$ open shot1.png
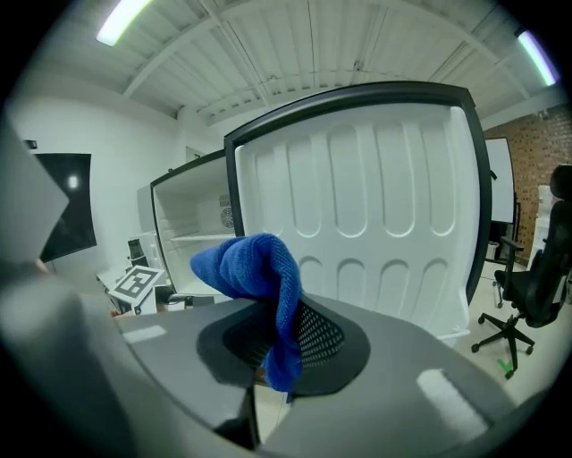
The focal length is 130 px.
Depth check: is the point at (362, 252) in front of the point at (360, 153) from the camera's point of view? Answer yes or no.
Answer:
no
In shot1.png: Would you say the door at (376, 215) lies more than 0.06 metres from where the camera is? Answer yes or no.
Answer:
yes
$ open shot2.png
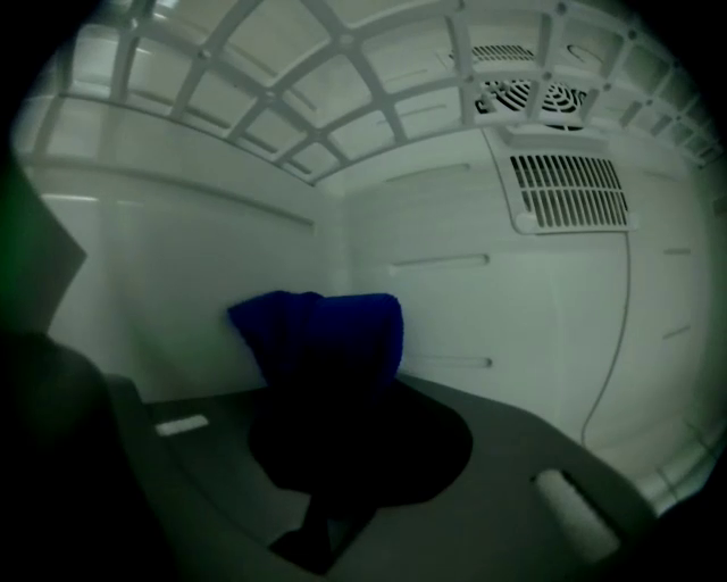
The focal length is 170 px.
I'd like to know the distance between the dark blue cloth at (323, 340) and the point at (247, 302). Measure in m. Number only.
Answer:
0.047
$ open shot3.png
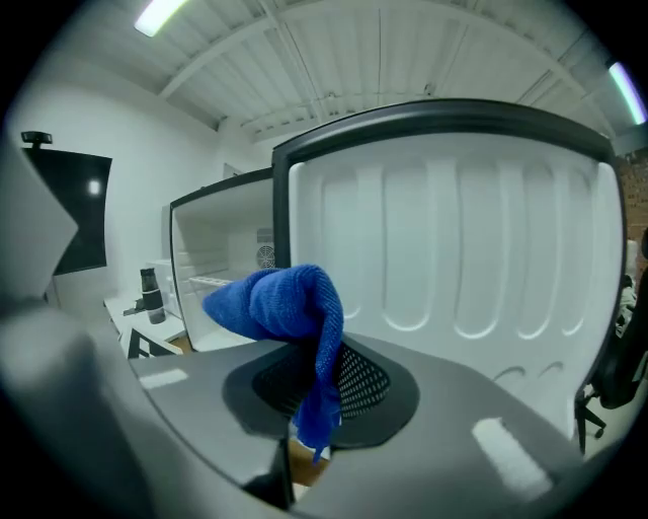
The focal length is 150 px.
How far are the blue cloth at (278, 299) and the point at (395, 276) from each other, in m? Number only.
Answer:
0.095
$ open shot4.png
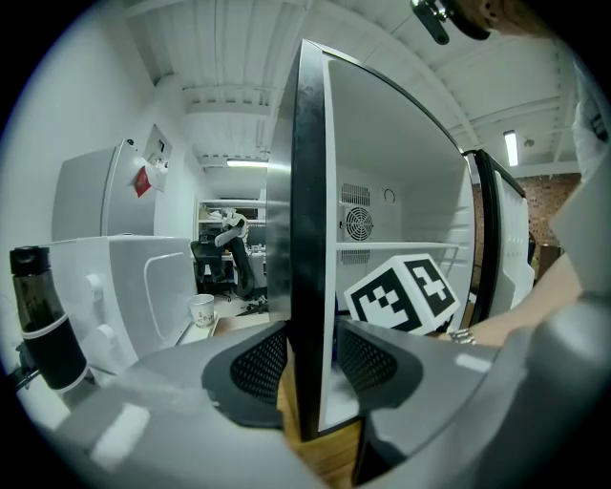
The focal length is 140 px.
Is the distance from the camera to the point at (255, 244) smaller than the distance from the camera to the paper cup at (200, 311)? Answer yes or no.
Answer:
no
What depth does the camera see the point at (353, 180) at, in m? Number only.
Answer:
0.333
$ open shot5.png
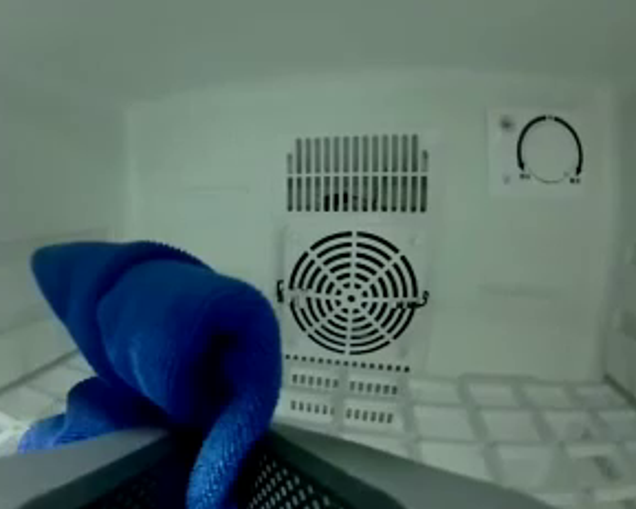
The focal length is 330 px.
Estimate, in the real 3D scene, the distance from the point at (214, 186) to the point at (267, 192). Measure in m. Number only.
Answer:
0.038
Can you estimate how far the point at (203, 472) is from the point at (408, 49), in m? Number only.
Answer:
0.210
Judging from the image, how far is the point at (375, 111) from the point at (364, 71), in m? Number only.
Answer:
0.025
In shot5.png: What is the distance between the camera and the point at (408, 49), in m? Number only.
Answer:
0.170
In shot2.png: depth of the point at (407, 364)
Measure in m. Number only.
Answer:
0.103
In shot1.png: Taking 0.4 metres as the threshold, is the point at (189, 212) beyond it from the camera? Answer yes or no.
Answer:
yes
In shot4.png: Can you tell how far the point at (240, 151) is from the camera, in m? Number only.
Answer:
2.541
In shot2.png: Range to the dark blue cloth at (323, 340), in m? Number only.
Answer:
0.094
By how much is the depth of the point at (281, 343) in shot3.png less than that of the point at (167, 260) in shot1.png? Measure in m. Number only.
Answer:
0.313
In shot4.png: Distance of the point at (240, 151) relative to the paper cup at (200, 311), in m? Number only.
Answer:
3.383
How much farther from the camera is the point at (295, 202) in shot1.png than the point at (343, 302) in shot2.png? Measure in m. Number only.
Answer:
0.099
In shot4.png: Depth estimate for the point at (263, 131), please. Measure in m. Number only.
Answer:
2.029
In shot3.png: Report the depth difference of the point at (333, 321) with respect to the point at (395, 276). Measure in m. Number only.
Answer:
-0.042
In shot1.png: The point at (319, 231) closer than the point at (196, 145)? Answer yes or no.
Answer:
yes
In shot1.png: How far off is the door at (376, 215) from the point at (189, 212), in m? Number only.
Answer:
0.652
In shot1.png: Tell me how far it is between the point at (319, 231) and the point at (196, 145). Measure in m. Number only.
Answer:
2.645
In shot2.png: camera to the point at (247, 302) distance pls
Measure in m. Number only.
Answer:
0.081
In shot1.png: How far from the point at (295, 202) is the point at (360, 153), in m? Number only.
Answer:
0.109
